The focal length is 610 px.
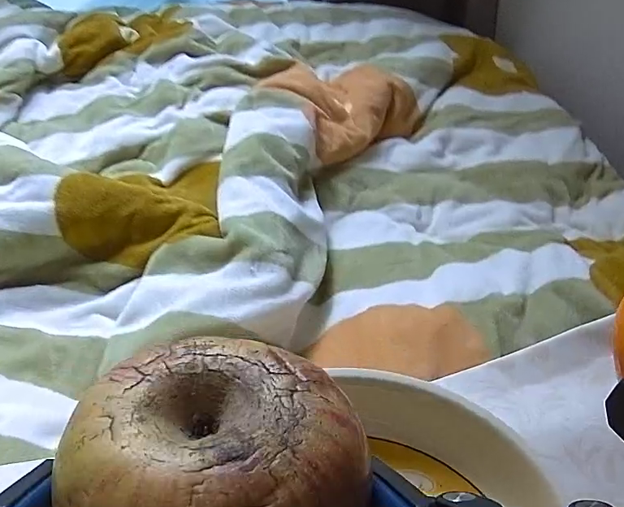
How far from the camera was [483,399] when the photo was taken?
30.9 centimetres

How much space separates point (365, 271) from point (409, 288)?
53mm

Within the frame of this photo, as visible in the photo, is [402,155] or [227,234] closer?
[227,234]

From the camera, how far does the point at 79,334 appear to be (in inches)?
19.91

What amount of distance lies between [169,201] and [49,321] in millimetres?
166

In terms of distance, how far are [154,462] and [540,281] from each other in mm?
527

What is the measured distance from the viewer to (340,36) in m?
1.011

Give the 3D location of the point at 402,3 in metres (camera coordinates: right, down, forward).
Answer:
(0.218, -0.562, 1.275)

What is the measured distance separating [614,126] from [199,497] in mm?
1086

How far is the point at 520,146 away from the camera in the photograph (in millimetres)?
800

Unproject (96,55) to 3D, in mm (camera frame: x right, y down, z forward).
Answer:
(-324, -318, 871)

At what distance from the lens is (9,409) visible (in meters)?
0.418

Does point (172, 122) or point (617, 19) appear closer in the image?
point (172, 122)

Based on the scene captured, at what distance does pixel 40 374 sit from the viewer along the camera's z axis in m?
0.460

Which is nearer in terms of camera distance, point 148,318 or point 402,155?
point 148,318

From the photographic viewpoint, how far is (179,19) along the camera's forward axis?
95.9 cm

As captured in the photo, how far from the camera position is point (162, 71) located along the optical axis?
0.838m

